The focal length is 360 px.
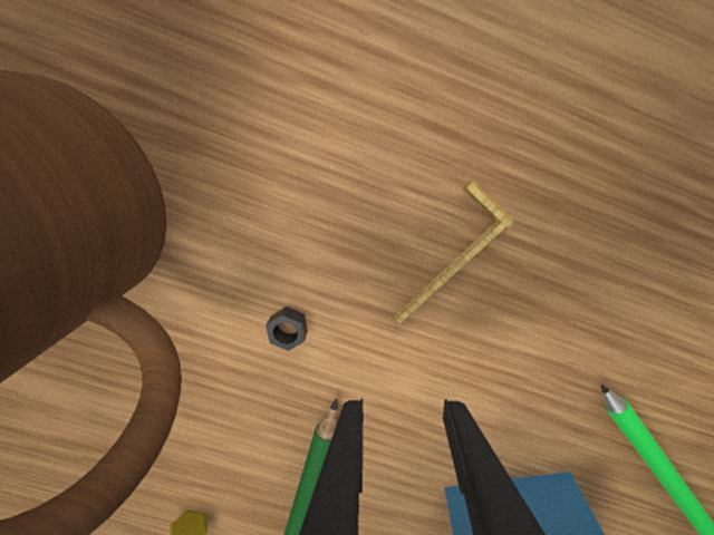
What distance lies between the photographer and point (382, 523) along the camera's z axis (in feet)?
0.577

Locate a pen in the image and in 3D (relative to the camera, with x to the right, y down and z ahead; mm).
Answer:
(311, 469), at (-19, 84, 150)

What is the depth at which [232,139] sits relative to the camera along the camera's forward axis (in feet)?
0.360

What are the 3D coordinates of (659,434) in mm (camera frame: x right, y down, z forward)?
(123, 67, 147)

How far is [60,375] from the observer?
0.487 ft

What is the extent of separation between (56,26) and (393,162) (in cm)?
10.1

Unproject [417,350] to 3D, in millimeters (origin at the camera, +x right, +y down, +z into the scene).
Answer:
(23, 31, 136)

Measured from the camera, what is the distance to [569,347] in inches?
5.23

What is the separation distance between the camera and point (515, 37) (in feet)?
0.317

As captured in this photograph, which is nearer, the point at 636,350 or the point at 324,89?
the point at 324,89

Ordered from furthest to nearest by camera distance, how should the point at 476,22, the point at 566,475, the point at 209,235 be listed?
the point at 566,475 → the point at 209,235 → the point at 476,22

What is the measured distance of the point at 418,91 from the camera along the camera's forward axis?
4.04 inches

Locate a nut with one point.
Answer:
(285, 337)

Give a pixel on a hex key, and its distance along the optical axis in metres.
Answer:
[468, 253], 0.117 metres

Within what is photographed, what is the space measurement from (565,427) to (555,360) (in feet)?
0.113

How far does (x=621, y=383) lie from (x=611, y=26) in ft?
0.396

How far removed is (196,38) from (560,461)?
204 mm

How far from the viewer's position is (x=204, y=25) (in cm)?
9.8

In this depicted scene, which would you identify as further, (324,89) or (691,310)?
(691,310)

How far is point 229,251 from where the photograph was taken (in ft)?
0.407
